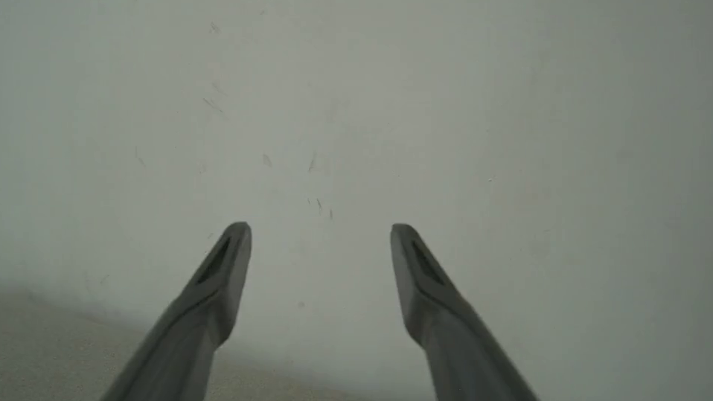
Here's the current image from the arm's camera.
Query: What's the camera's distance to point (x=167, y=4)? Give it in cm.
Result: Around 38.5 cm.
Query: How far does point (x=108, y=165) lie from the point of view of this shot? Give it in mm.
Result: I'd say 463 mm.
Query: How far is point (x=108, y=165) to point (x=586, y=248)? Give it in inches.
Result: 23.5 in or so.
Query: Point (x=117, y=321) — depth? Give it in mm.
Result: 552 mm from the camera.
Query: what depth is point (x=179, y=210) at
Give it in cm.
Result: The camera is 47.0 cm from point (x=179, y=210).
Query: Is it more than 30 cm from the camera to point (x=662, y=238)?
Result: yes
